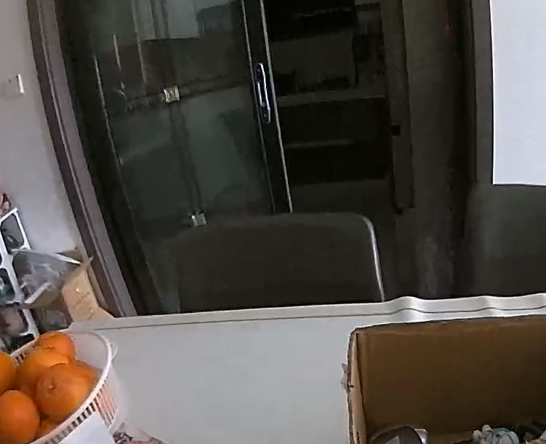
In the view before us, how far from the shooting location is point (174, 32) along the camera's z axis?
1526mm

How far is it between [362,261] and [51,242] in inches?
62.45

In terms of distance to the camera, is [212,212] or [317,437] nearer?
[317,437]

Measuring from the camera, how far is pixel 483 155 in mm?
1355

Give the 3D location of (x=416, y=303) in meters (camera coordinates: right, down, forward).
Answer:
(0.225, 0.124, 0.667)

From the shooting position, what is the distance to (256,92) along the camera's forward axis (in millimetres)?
1540

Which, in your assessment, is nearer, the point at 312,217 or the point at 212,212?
the point at 312,217

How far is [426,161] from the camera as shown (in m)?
1.642

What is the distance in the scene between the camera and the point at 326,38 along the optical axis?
6.443 ft

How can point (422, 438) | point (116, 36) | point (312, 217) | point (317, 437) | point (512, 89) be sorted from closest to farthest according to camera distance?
1. point (422, 438)
2. point (317, 437)
3. point (312, 217)
4. point (512, 89)
5. point (116, 36)

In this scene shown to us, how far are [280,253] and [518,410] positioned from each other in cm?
48.0

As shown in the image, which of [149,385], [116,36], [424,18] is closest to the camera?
[149,385]

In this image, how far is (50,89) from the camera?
156.2 centimetres

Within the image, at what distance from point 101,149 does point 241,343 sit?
136.0 centimetres

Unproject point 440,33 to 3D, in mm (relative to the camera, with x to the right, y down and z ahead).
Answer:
(555, -716, 1444)

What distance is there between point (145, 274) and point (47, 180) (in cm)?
62.0

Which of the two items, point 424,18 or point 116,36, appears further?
point 116,36

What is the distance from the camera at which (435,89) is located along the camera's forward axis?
1530mm

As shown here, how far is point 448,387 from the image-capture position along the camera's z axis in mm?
392

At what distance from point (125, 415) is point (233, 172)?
1.224 meters

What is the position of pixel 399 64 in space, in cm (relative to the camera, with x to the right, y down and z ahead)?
(43.1, -60.1, 154.4)

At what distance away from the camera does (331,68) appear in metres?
2.045

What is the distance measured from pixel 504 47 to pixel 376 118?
116.2 cm
